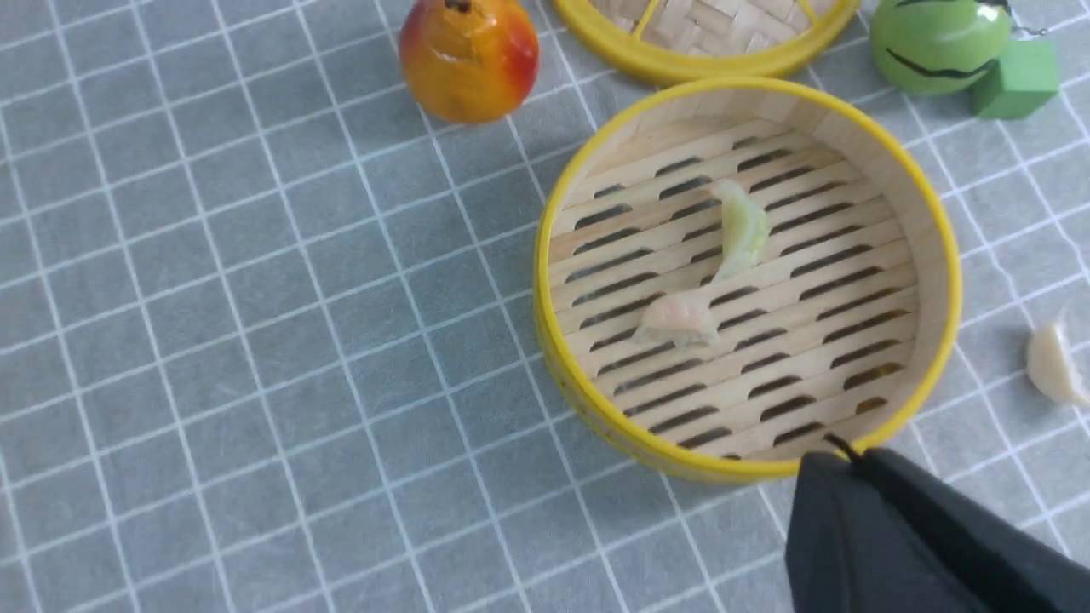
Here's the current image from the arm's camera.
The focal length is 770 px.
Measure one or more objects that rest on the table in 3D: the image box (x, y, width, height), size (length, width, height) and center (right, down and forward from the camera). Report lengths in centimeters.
round bamboo steamer basket: [534, 77, 427, 404]; [21.4, 20.8, 6.3]; [10.0, -1.6, 42.4] cm
green block: [971, 39, 89, 80]; [3.7, 3.6, 3.4]; [28.5, -13.8, 47.2] cm

